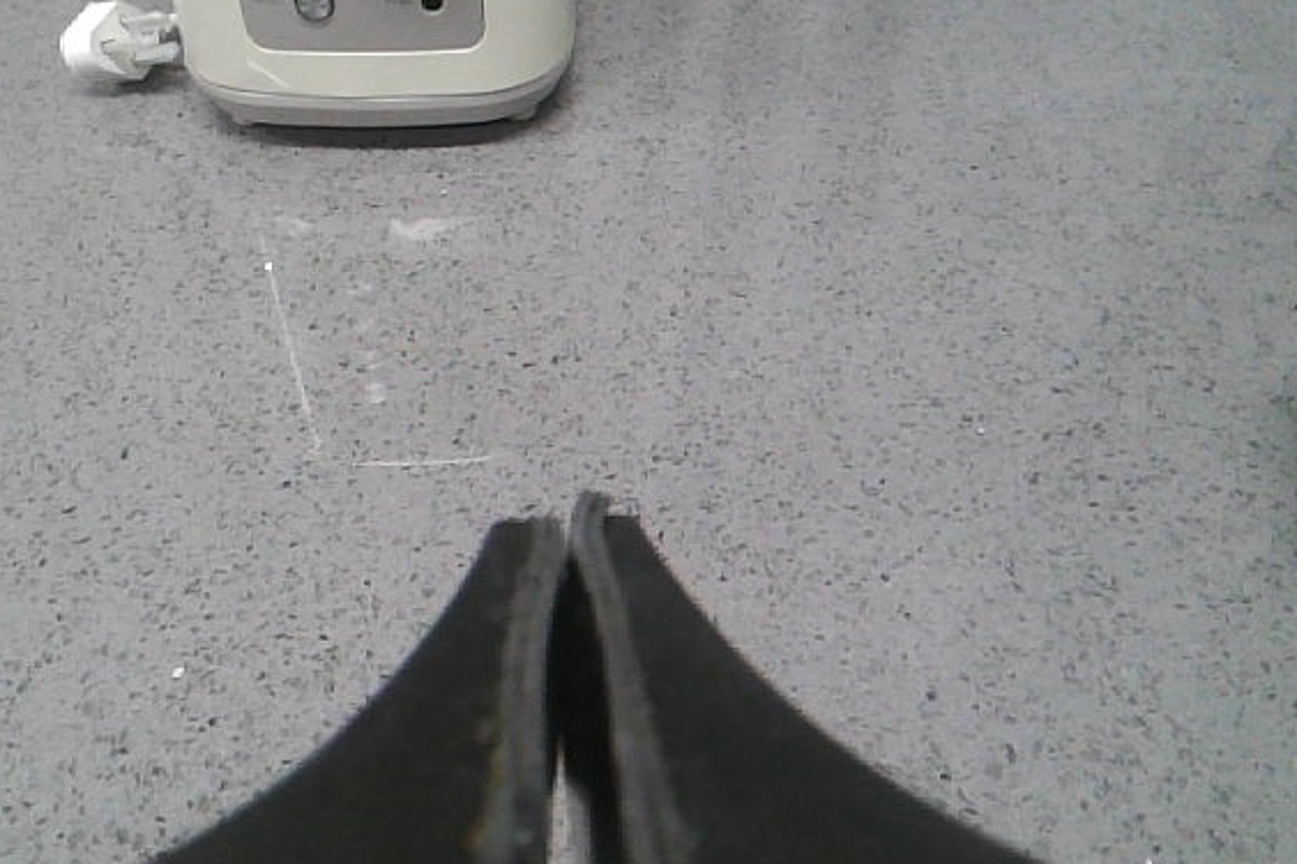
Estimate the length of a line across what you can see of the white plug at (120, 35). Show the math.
True size ≈ 3.2 cm
Opposite edges: (120, 1), (120, 81)
Apparent size = 81 − 1 = 80 px
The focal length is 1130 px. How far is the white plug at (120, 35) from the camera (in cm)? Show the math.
Depth = focal length × true size / apparent size = 1130 × 3.2 / 80 = 45.2 cm
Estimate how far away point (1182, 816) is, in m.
0.24
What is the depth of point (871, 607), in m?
0.28
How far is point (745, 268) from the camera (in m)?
0.39
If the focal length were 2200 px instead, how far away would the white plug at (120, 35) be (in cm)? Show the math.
Depth = focal length × true size / apparent size = 2200 × 3.2 / 80 = 88.0 cm
